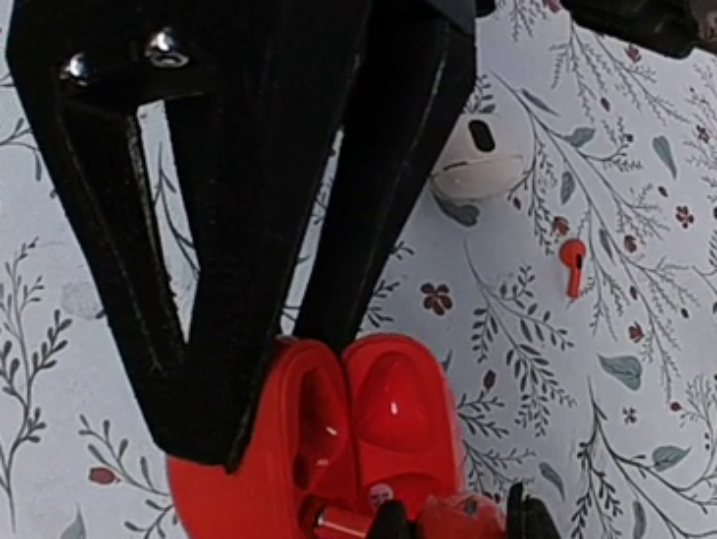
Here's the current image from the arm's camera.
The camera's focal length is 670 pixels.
* **pixel x=564, y=353 → pixel x=154, y=136 length (meters):** 0.233
* **3D dist pixel x=370, y=207 to pixel x=659, y=14 (meters):** 0.058
* **viewer distance to pixel x=564, y=353 (meters):** 0.342
